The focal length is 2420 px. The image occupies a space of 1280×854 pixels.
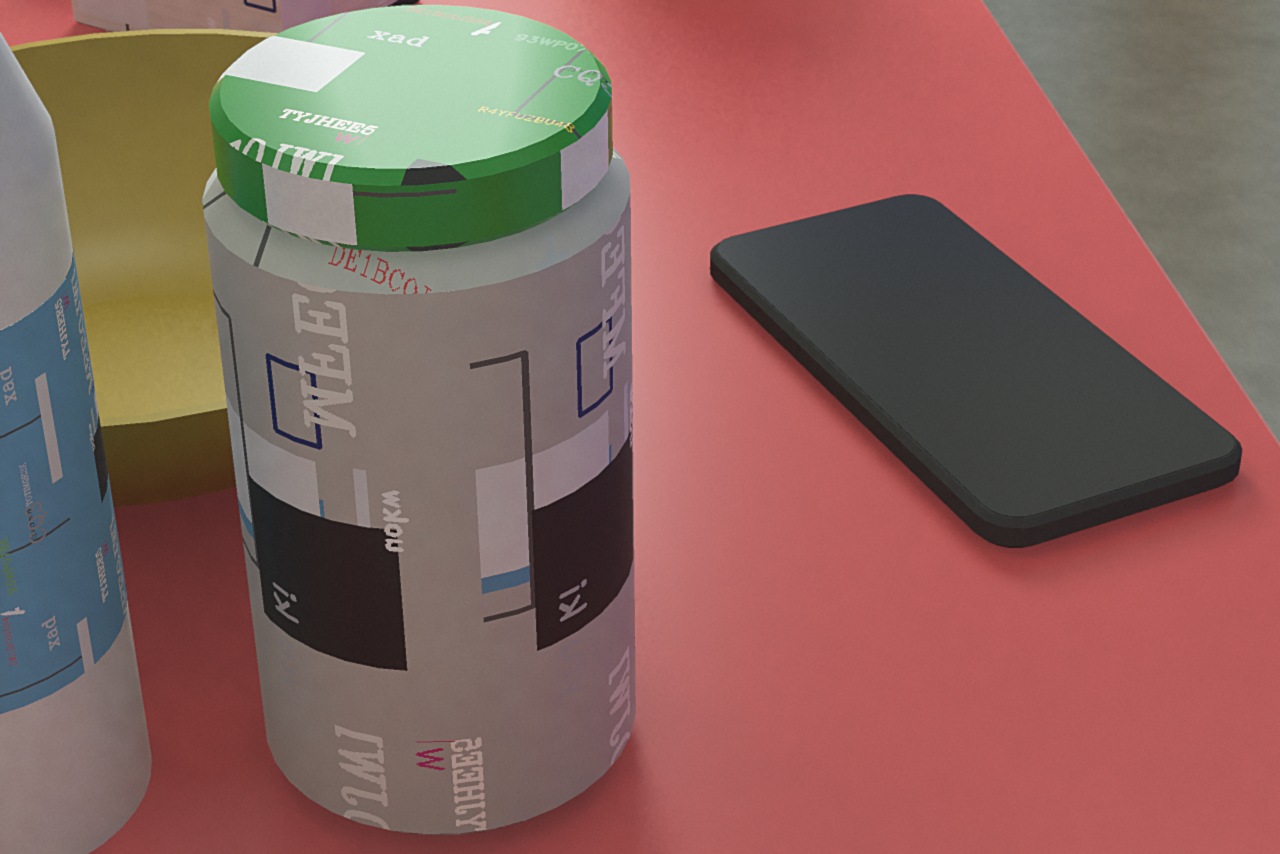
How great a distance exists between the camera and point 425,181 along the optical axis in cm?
38.2

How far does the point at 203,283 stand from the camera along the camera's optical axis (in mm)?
629

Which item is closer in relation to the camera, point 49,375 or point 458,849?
point 49,375

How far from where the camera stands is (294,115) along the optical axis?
39.8cm

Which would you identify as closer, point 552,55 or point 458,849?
point 552,55

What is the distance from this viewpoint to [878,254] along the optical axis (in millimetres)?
632

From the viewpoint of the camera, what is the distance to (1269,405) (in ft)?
6.880

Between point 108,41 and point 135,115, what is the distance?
0.067 feet

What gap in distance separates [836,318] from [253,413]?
22.2cm

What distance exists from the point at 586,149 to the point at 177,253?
0.264m

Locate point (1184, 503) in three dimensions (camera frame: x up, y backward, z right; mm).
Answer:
(-17, -551, 124)

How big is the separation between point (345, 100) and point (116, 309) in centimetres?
23.4

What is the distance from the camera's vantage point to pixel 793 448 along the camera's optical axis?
1.873 feet

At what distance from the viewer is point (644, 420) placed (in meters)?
0.582

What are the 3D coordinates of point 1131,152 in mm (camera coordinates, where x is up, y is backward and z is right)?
(283, -2500, 507)

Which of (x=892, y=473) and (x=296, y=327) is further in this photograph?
(x=892, y=473)

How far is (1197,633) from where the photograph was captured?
0.511 m

